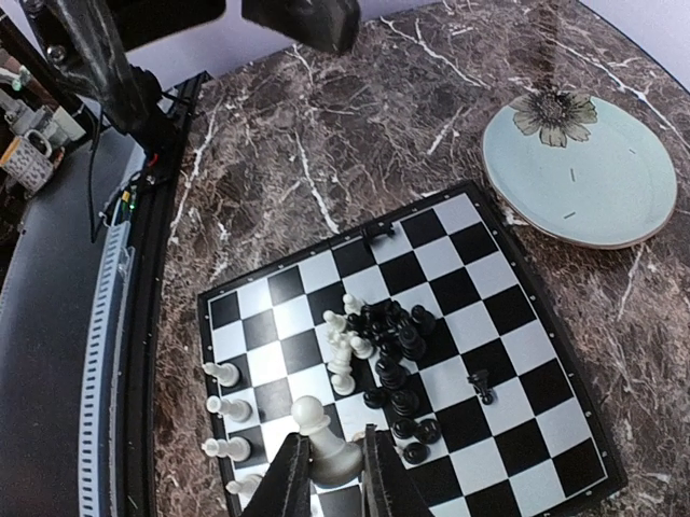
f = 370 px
camera-to-point (x=239, y=349) minus camera-to-point (x=63, y=58)? No need to be exact.
=> Approx. 216 mm.
distance from camera to the white pawn near (x=329, y=446)? No need to be exact.
=> Approx. 84 mm.
How much distance separates the camera from the pale green plate near (x=582, y=183)? No need to be exact.
=> Approx. 282 mm.
What distance separates point (x=375, y=241) from the camera? No need to be exact.
=> Approx. 312 mm.
Nearer to camera: point (x=35, y=376), or point (x=421, y=256)?
=> Point (x=421, y=256).
Compute the depth of point (x=372, y=418) in camera coordinates. No need to be exact.
=> Approx. 242 mm.
Tell me the distance from the viewpoint to point (x=65, y=241). No need to be exact.
=> Approx. 515 mm.
